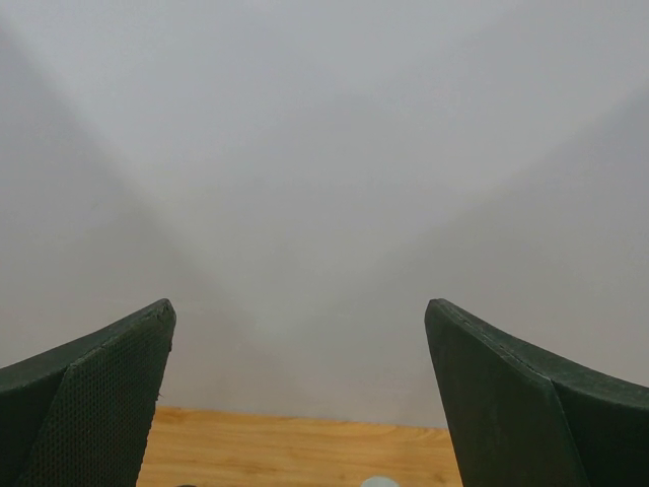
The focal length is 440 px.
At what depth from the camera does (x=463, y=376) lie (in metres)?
0.117

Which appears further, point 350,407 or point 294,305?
point 350,407

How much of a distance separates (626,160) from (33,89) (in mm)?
647

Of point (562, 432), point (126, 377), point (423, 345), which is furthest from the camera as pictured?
point (423, 345)

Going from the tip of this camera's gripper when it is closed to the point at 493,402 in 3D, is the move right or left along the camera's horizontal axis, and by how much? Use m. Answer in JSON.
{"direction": "right", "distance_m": 0.047}

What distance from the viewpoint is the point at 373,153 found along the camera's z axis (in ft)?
1.605

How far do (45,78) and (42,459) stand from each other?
50.3 centimetres

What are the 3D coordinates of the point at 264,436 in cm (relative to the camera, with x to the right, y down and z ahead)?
(-9.9, 31.5, 70.4)

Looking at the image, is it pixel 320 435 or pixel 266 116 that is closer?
pixel 266 116

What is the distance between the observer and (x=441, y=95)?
45.4 centimetres

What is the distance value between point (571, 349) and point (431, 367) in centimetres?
19.0

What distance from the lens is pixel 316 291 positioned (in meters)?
0.594

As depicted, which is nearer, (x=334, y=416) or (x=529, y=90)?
(x=529, y=90)

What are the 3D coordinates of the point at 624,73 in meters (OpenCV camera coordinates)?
(0.291, -0.165, 0.438)

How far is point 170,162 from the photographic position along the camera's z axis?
499 mm

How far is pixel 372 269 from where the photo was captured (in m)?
0.572

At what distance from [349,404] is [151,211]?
0.437 meters

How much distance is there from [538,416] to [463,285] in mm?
520

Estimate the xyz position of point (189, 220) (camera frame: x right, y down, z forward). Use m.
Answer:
(-0.169, -0.028, 0.539)

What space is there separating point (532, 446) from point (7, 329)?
778mm

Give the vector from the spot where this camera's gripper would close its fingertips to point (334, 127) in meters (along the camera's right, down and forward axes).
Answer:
(0.018, -0.145, 0.325)

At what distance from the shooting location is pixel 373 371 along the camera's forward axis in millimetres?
674

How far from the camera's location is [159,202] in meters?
0.527

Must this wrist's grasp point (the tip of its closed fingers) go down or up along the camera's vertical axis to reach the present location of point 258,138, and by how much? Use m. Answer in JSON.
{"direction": "up", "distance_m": 0.136}

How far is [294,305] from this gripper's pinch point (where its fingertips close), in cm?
46.5

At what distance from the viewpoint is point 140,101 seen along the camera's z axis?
463 mm

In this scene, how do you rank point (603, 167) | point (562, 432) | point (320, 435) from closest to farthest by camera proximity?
point (562, 432), point (603, 167), point (320, 435)
